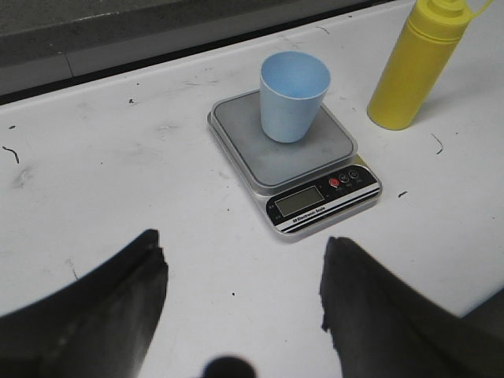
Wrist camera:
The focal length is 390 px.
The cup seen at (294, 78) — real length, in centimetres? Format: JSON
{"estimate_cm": 9.9}
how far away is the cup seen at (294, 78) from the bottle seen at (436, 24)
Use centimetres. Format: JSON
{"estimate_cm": 15.6}
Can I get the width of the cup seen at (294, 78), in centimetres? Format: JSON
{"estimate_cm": 6.7}
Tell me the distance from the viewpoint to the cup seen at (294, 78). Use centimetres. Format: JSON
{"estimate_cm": 44.4}
